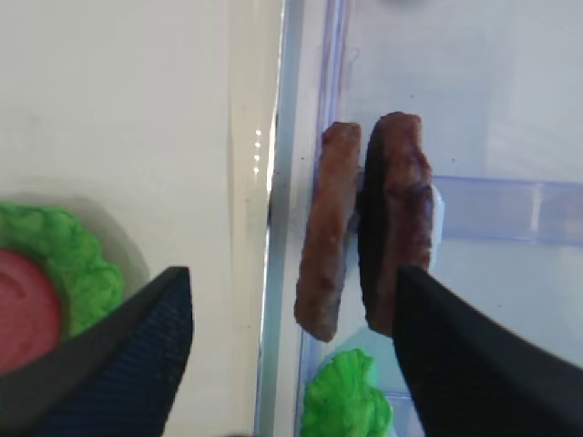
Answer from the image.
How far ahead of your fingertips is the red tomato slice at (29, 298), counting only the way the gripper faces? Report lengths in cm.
Approximately 8.5 cm.

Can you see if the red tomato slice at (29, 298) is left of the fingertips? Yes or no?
Yes.

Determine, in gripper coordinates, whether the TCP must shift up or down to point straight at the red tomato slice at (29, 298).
Down.

